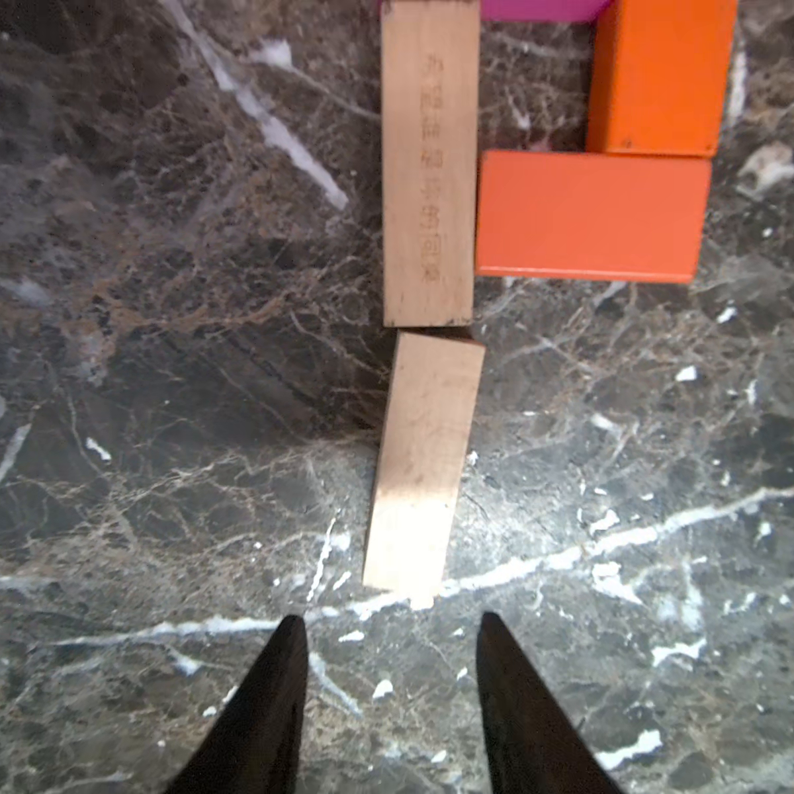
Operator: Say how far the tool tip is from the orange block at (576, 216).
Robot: roughly 108 millimeters
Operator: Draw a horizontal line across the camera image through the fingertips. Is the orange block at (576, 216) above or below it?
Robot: above
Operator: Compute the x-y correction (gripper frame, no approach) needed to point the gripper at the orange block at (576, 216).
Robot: 51 millimeters right, 72 millimeters up
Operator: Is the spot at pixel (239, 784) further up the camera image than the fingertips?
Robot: no
